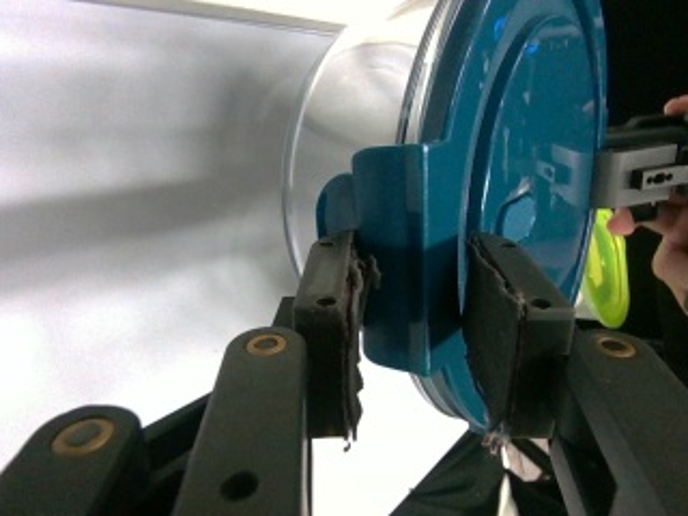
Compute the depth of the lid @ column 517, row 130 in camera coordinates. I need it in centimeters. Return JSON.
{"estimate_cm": 12.1}

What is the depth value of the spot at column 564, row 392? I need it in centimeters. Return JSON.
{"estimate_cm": 7.0}

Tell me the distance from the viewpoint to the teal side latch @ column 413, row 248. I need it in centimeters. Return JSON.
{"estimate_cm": 9.2}

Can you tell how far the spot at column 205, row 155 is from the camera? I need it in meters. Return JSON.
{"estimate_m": 0.196}

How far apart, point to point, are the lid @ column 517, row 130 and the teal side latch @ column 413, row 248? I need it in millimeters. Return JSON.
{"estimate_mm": 54}

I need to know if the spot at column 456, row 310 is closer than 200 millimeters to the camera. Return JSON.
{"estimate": true}

